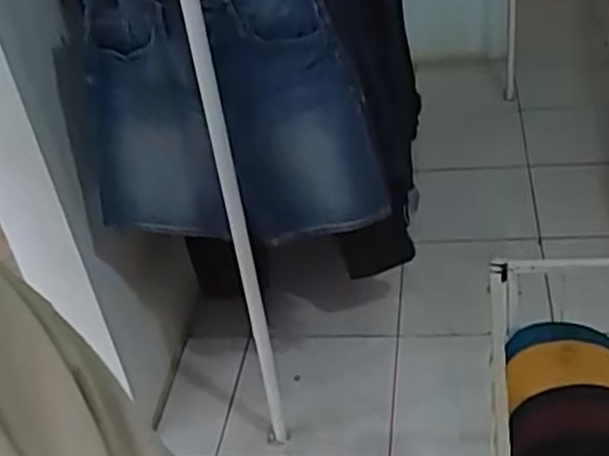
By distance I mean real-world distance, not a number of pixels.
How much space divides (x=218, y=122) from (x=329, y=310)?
931 mm

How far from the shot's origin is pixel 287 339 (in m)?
2.141

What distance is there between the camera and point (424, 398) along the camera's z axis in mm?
1902

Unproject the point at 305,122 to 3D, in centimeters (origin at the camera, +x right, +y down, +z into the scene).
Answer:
(0.1, -17.9, 134.0)

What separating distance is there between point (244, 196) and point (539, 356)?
594mm

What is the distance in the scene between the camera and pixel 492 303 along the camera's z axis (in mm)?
1235

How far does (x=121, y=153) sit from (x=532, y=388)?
2.681 ft

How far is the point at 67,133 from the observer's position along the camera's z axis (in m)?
1.444

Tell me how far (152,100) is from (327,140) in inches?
12.19

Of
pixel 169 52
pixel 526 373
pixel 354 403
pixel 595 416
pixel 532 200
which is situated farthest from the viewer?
pixel 532 200

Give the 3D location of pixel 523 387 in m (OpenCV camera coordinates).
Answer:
(0.323, 0.235, 1.164)

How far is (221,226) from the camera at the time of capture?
1487 millimetres

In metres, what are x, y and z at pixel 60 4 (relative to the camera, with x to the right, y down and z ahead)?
(-0.410, -0.376, 1.348)

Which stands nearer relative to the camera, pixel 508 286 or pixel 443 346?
pixel 508 286

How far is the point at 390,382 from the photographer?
1.964 metres

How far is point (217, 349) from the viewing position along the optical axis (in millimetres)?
2124

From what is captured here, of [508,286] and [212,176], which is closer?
[508,286]

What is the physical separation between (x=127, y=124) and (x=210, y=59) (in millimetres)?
224

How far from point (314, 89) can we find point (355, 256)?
0.611 metres

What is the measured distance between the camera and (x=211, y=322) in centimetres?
209.7

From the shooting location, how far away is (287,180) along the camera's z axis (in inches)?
55.71

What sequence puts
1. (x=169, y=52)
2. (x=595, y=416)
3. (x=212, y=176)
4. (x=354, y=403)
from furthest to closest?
(x=354, y=403)
(x=212, y=176)
(x=169, y=52)
(x=595, y=416)

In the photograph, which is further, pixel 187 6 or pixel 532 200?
pixel 532 200
